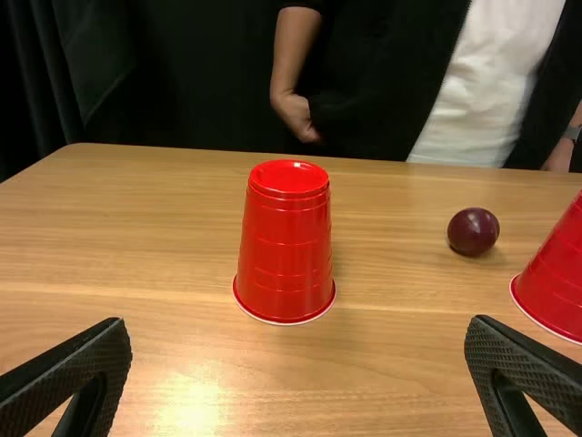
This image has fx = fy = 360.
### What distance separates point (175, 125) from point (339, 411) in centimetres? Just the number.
60.8

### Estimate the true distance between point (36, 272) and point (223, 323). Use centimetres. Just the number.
18.8

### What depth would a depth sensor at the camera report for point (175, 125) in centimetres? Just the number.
68.7

